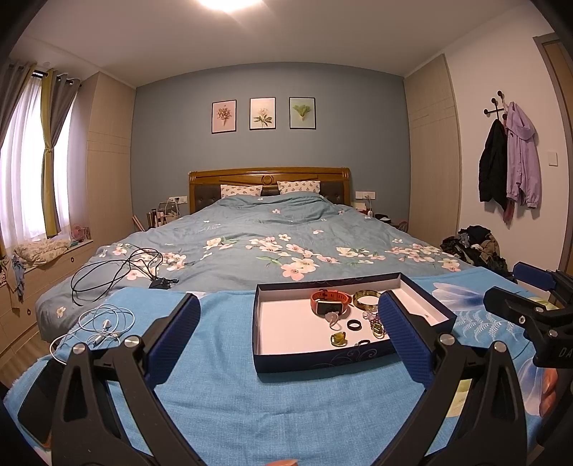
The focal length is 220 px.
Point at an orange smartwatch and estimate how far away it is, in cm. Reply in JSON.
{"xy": [333, 304], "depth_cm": 33.7}
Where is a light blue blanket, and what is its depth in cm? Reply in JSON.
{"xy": [237, 416], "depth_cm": 15.6}
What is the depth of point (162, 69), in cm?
179.3
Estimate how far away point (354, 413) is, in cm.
15.8
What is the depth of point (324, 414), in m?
0.161
